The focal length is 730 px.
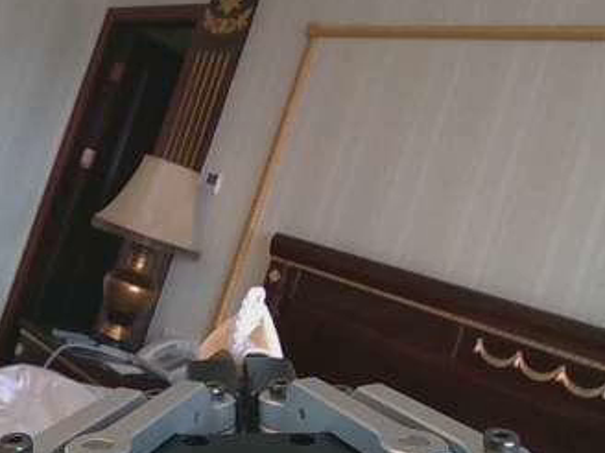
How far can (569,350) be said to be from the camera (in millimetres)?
1913

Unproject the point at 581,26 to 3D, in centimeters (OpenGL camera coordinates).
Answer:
(77.9, 56.7, -216.3)

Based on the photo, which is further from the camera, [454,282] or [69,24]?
[69,24]

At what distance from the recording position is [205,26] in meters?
3.210

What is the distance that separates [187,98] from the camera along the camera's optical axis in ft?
10.389

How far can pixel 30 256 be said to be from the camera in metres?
3.697

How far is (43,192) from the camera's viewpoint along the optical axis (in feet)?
12.397

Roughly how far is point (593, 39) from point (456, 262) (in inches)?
28.59

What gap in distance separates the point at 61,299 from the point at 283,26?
1894mm

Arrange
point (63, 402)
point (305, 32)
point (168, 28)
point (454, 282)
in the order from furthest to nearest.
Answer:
point (168, 28) > point (305, 32) > point (454, 282) > point (63, 402)

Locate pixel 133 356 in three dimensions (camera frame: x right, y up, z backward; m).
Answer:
(-0.605, -0.466, -2.560)

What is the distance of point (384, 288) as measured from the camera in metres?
2.276

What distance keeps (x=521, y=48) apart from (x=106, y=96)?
7.530 ft

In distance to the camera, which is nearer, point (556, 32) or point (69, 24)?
point (556, 32)

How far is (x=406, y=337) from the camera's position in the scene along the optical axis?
219.3cm

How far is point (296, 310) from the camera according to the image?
8.090ft

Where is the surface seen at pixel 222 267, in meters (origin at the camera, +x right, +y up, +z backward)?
(-0.313, -0.159, -2.799)

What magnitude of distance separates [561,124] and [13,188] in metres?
2.707

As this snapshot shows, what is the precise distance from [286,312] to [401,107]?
2.571ft

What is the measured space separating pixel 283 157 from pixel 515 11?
3.050 ft

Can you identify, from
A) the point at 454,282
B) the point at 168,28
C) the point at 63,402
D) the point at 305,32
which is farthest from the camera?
the point at 168,28

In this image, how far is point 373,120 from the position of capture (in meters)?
2.531

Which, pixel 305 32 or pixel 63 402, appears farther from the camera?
pixel 305 32
